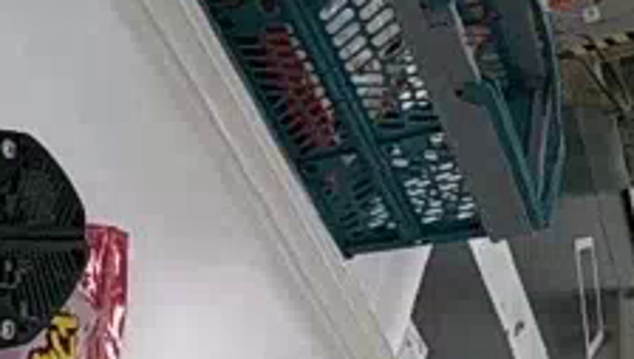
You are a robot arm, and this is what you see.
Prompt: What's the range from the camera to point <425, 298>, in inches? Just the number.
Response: 101.1

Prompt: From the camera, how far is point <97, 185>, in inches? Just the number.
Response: 11.8

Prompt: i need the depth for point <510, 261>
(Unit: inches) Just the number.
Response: 148.5

